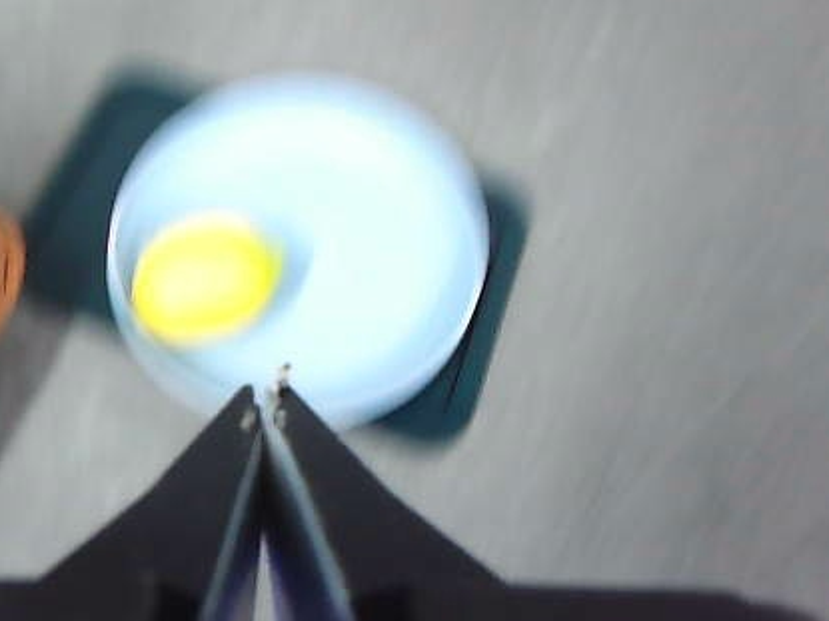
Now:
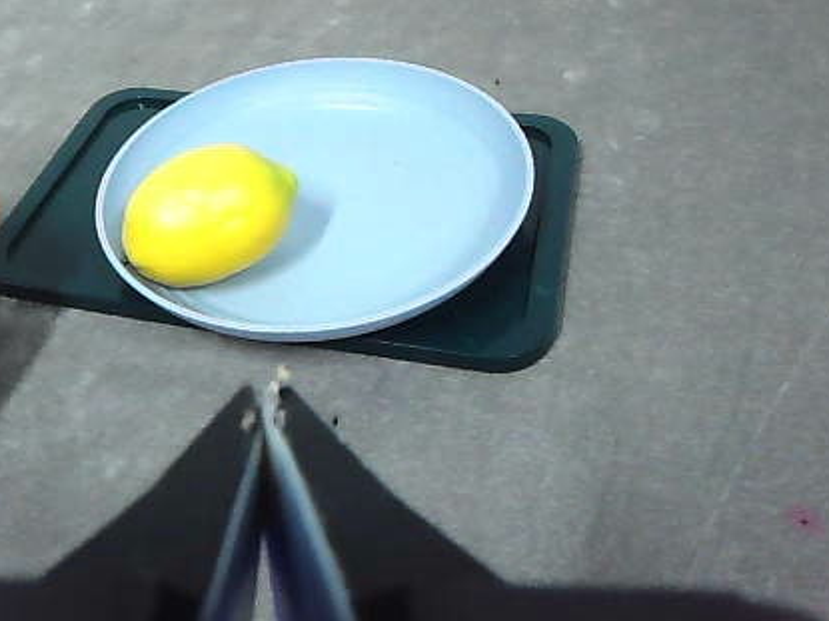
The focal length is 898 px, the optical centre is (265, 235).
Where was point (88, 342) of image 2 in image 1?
[95, 364]
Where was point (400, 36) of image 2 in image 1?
[397, 40]
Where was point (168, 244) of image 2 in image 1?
[170, 309]
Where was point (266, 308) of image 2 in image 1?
[247, 357]
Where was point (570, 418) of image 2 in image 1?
[473, 492]
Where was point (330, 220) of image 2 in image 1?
[307, 273]
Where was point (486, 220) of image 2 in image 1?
[439, 299]
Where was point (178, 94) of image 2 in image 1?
[184, 93]
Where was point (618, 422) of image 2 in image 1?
[508, 501]
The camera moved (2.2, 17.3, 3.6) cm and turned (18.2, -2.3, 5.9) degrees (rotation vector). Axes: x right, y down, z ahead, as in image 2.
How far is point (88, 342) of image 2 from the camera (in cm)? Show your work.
In image 1: (95, 364)
Lens distortion: small
With the camera's turn undone = (95, 364) rotated by (-18.2, 2.3, -5.9) degrees = (147, 695)
Parallax in y = 695 - 342 = 353 px
Pixels from centre = 695 - 235 = 460 px
Depth = (focal length * move down - pixels from centre * move ahead) / parallax = (898 * 17.3 - 460 * 3.6) / 353 = (15535.4 - 1656) / 353 = 13879.4 / 353 = 39.3 cm
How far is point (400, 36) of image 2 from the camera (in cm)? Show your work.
In image 1: (397, 40)
Lens distortion: small
With the camera's turn undone = (397, 40) rotated by (-18.2, 2.3, -5.9) degrees = (425, 314)
Parallax in y = 314 - 36 = 278 px
Pixels from centre = 314 - 235 = 79 px
Depth = (focal length * move down - pixels from centre * move ahead) / parallax = (898 * 17.3 - 79 * 3.6) / 278 = (15535.4 - 284.4) / 278 = 15251 / 278 = 54.9 cm
